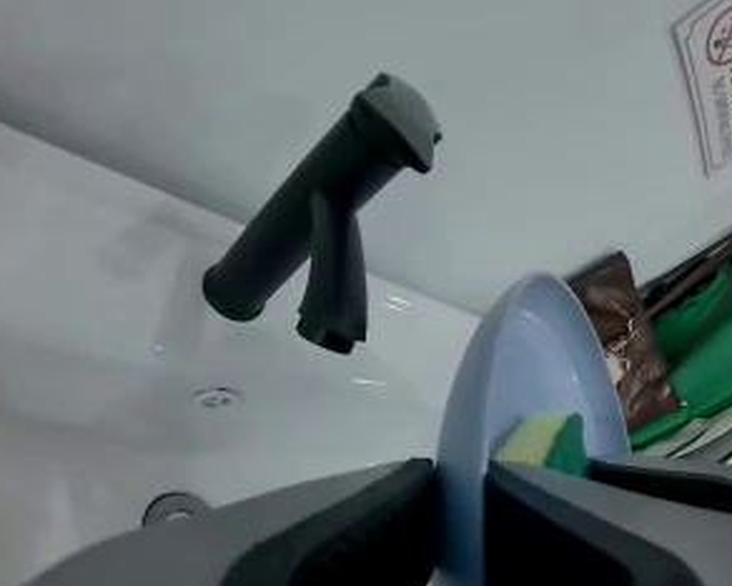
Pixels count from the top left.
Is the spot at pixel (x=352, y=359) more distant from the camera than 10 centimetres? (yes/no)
Yes
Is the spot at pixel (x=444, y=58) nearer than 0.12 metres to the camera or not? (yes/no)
No
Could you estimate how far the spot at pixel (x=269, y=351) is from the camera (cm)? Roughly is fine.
About 27 centimetres
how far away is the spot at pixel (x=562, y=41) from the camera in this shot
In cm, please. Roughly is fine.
About 23 centimetres
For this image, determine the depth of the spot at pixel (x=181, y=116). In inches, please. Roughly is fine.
About 10 inches
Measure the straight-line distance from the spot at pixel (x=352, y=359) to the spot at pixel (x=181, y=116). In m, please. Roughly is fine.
About 0.23 metres
